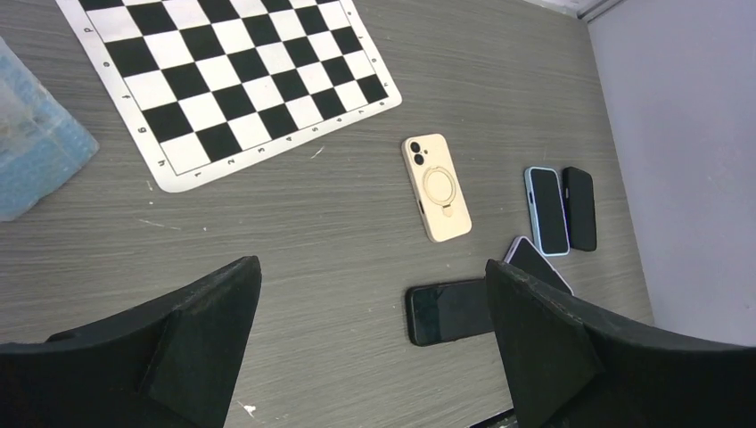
<question>Along the gripper's axis, how far is the blue wrapped packet at pixel (36, 151) ahead of the jaws, in millimetres?</question>
<answer>144</answer>
<question>How far should you strafe to line up with the blue wrapped packet at pixel (36, 151), in millimetres?</question>
<answer>left by 258</answer>
